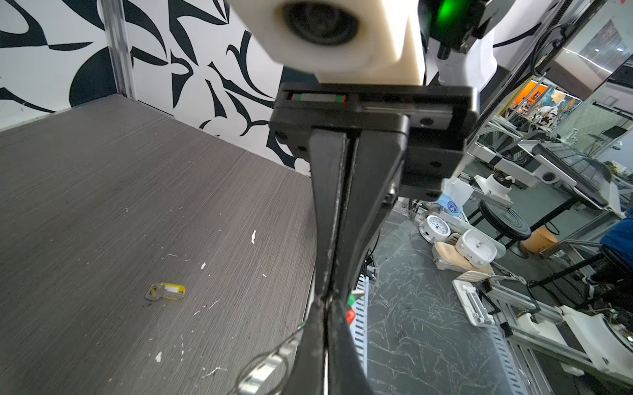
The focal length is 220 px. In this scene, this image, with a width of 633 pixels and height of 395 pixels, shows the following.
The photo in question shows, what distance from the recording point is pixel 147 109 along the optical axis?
67.4 centimetres

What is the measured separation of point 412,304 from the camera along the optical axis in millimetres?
517

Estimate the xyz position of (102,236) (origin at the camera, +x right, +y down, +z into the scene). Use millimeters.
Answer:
(-392, 78, 389)

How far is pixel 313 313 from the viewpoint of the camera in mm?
82

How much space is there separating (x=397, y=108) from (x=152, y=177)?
59.6cm

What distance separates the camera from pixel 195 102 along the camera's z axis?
28.43 inches

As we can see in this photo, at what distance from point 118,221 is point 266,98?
46.5 centimetres

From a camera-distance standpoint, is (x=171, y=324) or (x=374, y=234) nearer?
(x=374, y=234)

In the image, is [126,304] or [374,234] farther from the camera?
[126,304]

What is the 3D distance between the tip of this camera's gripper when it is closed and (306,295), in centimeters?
38.6

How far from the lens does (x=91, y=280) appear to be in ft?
1.120

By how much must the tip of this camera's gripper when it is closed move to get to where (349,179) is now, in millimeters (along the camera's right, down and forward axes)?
(12, -55, 7)

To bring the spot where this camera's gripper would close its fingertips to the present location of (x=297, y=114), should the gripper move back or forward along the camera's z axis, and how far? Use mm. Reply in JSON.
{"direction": "forward", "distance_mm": 18}

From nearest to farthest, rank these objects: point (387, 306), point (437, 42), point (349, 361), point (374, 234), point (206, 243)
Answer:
1. point (349, 361)
2. point (374, 234)
3. point (437, 42)
4. point (206, 243)
5. point (387, 306)

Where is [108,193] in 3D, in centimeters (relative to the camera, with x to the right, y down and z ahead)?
(-44.0, 0.8, 44.7)

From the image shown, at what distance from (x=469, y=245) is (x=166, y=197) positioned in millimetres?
782

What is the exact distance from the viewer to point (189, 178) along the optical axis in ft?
1.797

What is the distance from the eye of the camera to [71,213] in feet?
1.303

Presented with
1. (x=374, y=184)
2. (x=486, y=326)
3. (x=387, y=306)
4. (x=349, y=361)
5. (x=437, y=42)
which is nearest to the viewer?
(x=349, y=361)

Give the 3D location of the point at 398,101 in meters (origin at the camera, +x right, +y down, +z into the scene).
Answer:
(0.035, -0.039, 0.106)

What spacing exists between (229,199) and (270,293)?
0.800ft

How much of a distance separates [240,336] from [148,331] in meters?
0.131

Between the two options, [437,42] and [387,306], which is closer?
[437,42]

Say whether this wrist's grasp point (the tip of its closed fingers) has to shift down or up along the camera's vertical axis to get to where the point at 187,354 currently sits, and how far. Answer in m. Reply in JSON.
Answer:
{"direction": "down", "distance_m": 0.175}

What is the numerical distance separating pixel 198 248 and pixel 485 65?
0.554m

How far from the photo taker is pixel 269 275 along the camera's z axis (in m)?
0.450

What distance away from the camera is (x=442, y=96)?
0.099 meters
